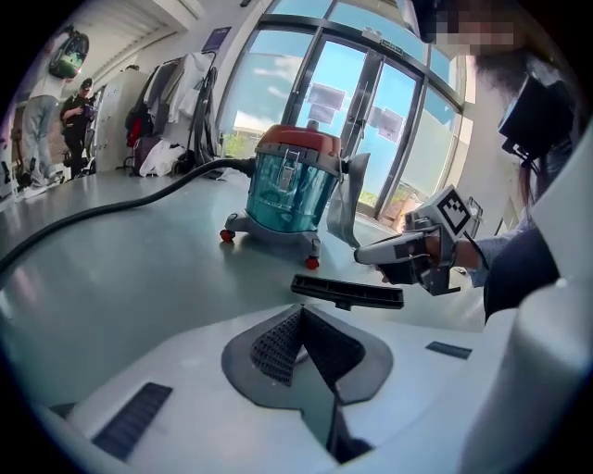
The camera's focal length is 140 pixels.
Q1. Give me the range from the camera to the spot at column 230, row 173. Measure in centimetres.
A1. 131.2 centimetres.

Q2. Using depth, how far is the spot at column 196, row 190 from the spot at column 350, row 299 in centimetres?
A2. 118.2 centimetres.

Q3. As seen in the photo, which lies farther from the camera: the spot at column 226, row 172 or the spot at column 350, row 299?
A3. The spot at column 226, row 172.

